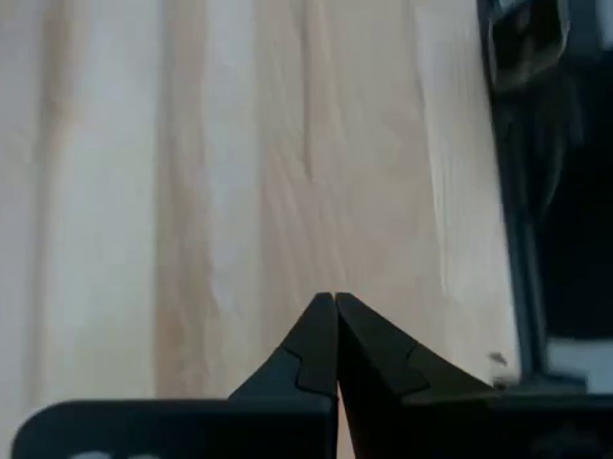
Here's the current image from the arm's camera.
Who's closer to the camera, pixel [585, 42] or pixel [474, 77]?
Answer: pixel [585, 42]
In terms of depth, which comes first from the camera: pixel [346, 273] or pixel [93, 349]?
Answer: pixel [93, 349]
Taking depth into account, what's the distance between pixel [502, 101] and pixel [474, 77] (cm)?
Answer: roughly 2.1 centimetres
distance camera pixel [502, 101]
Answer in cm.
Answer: roughly 23.5 centimetres
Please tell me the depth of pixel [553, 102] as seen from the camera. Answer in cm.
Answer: roughly 21.0 centimetres
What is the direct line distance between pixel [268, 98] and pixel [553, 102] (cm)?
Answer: roughly 14.2 centimetres
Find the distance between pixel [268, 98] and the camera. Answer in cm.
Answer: roughly 19.9 centimetres
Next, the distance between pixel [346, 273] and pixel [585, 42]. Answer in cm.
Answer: roughly 15.6 centimetres
